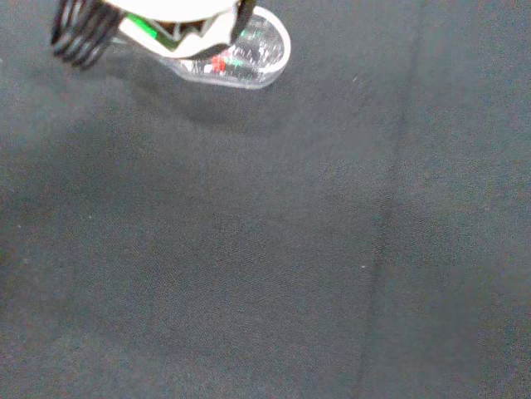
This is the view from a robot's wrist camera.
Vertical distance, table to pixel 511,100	0.00 m
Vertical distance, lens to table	0.21 m
